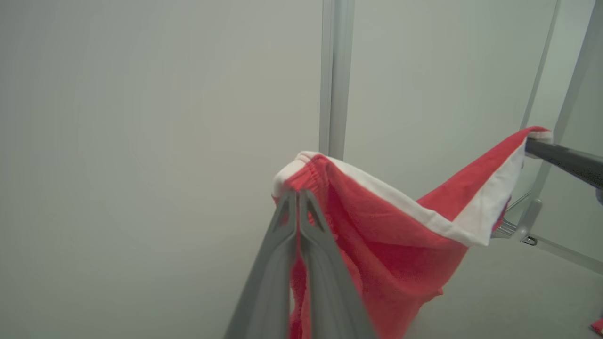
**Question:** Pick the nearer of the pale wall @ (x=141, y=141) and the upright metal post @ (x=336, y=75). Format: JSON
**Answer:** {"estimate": "pale wall"}

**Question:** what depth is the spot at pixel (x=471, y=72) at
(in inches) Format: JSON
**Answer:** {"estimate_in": 25.0}

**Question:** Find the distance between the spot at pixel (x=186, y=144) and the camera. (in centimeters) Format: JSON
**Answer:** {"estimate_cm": 33.7}

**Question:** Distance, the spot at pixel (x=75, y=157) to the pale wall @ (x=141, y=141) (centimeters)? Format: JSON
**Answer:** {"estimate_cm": 7.4}

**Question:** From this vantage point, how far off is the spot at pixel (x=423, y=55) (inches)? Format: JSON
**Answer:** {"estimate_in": 20.7}

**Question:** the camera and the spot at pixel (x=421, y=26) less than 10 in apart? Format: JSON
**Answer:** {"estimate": false}

